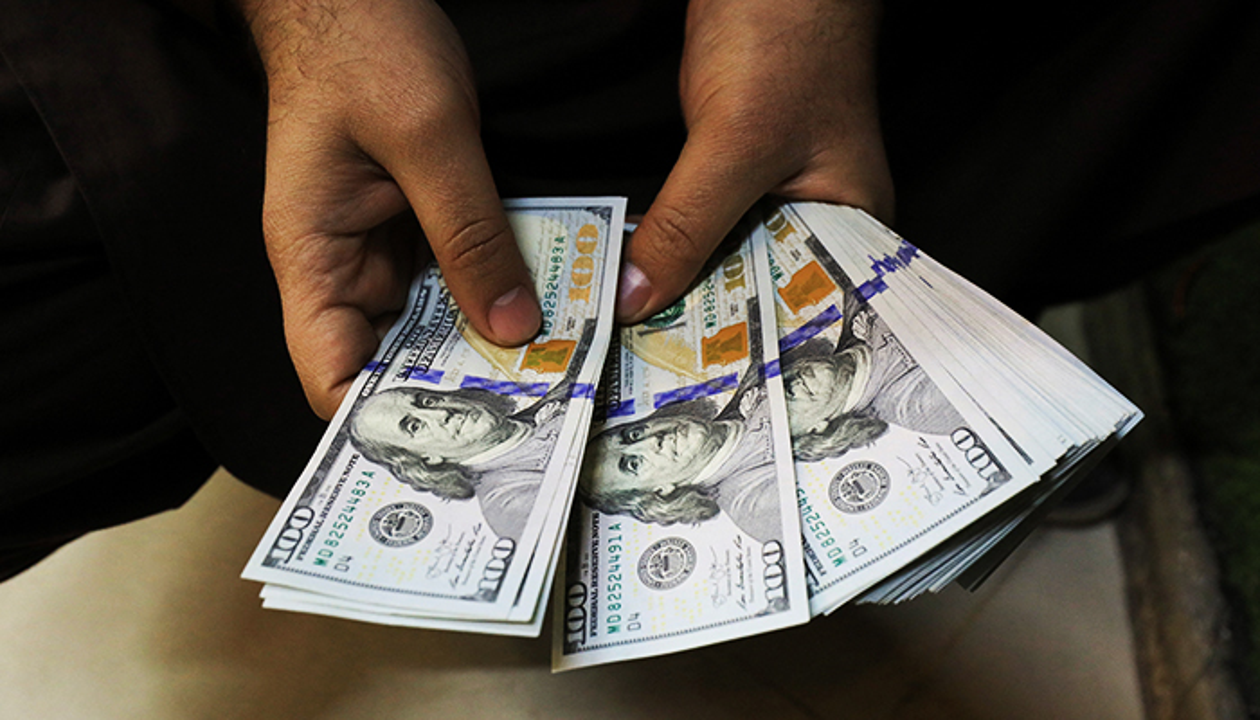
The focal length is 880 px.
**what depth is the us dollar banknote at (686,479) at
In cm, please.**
21.7

